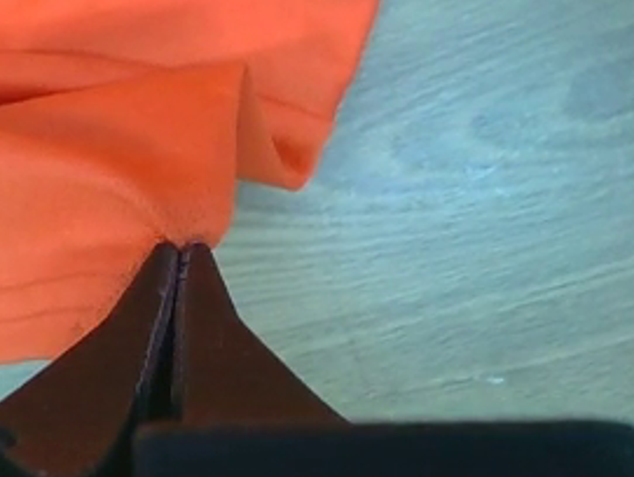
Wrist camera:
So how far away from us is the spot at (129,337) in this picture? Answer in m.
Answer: Looks like 0.104 m.
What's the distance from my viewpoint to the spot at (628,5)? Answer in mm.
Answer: Depth: 224 mm.
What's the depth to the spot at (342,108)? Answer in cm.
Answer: Estimated at 22.2 cm.
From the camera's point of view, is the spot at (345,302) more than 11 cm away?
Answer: Yes.
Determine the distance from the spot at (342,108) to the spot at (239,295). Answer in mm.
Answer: Best guess: 54 mm.
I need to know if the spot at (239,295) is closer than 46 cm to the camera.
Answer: Yes.
